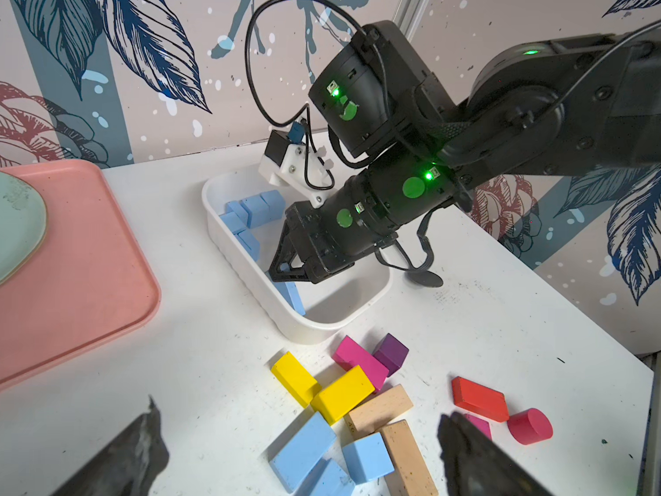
> Moving sideways at a steady speed, the pink tray seen at (81, 295) would exit the picture quickest by heading which way, right or left? Format: JSON
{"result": "left"}
> Which side border of the image, left or right, has more space between it and the pink tray seen at (81, 295)? Format: JSON
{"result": "right"}
